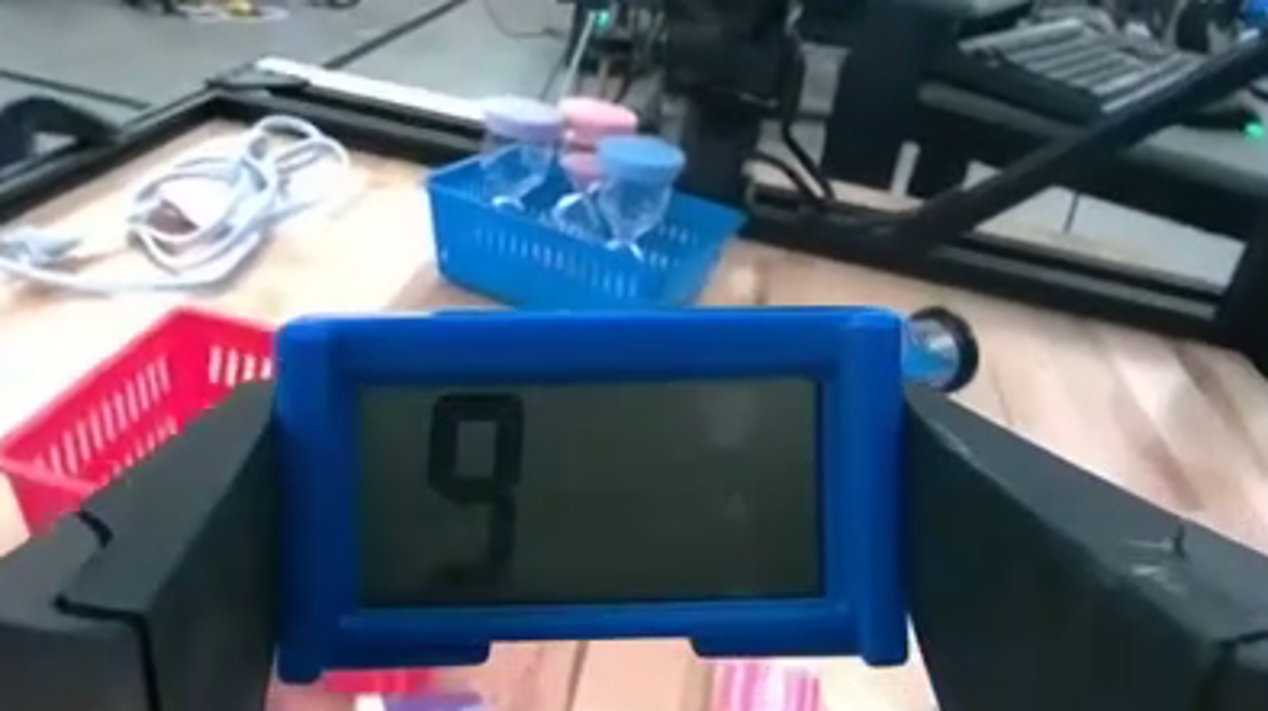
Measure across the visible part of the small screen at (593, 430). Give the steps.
Actual size ≈ 2.9 cm
Opposite edges: (592, 314), (597, 639)
Size in pixels = √((597 − 592)² + (639 − 314)²) = 325 px
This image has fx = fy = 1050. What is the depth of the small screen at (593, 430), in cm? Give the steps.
Distance from the camera = focal length × actual size ÷ size in pixels = 1050 × 2.9 ÷ 325 = 9.4 cm
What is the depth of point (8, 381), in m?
0.43
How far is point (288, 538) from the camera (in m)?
0.08
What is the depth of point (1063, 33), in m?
1.13
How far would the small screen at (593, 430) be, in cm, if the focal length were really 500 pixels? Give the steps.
Distance from the camera = focal length × actual size ÷ size in pixels = 500 × 2.9 ÷ 325 = 4.5 cm
